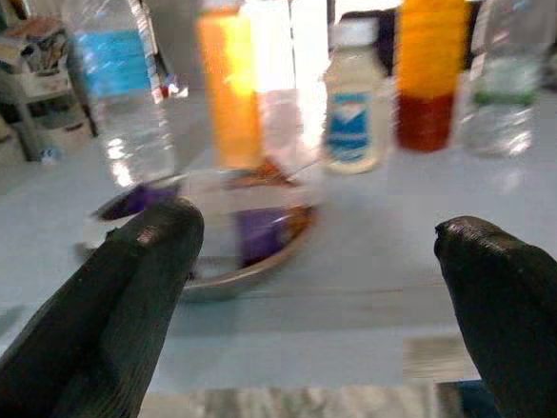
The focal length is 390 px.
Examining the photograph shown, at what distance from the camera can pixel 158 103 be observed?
1.182ft

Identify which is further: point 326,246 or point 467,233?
point 326,246

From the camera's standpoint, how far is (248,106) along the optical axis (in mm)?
336

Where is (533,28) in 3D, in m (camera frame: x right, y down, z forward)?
(0.217, -0.154, 0.323)

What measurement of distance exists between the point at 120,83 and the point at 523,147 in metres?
0.37

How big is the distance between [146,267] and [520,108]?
15.20 inches

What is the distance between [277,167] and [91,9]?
0.19 m

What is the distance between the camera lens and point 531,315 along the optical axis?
6.6cm

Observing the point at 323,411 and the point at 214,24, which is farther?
the point at 323,411

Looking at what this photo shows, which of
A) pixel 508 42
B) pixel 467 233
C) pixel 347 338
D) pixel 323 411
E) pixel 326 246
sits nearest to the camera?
pixel 467 233

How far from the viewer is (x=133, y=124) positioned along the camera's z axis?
345 mm

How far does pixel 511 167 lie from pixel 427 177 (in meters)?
0.08

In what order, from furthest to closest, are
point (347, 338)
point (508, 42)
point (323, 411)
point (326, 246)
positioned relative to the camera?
1. point (323, 411)
2. point (508, 42)
3. point (326, 246)
4. point (347, 338)

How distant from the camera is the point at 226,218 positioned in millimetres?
226

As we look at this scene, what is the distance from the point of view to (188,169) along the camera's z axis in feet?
1.33

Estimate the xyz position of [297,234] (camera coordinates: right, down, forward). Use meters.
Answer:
(0.011, 0.015, 0.223)

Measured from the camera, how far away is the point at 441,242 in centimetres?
9.8

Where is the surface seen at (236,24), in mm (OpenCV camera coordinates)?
(-33, -147, 303)

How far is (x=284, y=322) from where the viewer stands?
7.84 inches

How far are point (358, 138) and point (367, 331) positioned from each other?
198 millimetres

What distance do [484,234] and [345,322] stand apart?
0.12 m

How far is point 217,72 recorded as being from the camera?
1.053ft
